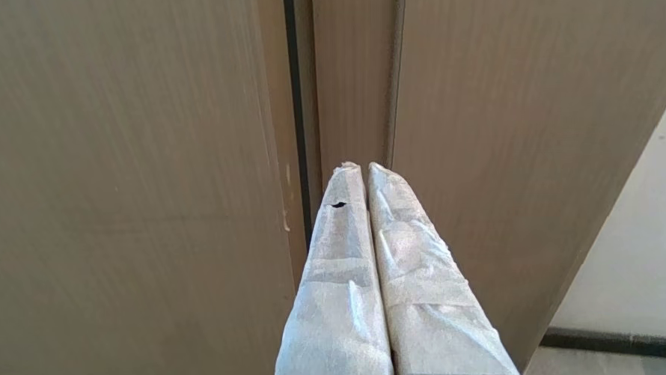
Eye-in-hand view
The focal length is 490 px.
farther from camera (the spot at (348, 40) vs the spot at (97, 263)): the spot at (97, 263)
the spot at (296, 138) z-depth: 388mm
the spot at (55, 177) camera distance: 375mm
